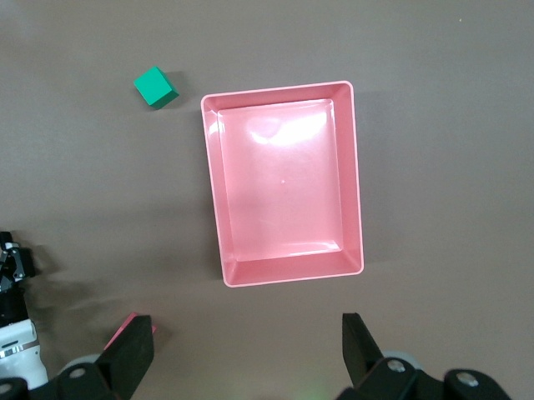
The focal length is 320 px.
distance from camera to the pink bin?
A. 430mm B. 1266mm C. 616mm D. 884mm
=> C
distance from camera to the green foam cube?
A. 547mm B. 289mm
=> A
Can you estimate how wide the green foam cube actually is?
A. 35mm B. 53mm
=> B
